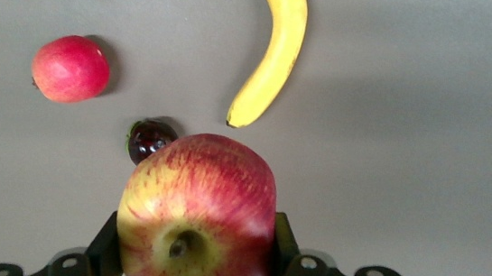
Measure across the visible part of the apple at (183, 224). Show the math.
Real span: about 5.9 cm
Opposite edges: (118, 220), (274, 230)
Apparent span = sqrt((274 - 118)^2 + (230 - 220)^2) = 156 px
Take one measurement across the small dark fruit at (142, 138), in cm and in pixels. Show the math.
Real span: about 5.4 cm
Opposite edges: (127, 149), (167, 123)
Apparent span = sqrt((167 - 127)^2 + (149 - 123)^2) = 48 px
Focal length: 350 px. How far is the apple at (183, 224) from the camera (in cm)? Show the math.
Distance = focal length * real span / apparent span = 350 * 5.9 / 156 = 13.2 cm
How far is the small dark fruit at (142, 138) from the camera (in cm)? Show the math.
Distance = focal length * real span / apparent span = 350 * 5.4 / 48 = 39.4 cm
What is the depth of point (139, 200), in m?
0.127
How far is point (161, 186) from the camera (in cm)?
12.6
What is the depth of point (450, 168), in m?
0.412
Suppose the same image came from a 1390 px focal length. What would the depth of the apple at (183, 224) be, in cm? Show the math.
Distance = focal length * real span / apparent span = 1390 * 5.9 / 156 = 52.6 cm
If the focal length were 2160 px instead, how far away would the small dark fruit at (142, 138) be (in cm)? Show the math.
Distance = focal length * real span / apparent span = 2160 * 5.4 / 48 = 243.0 cm
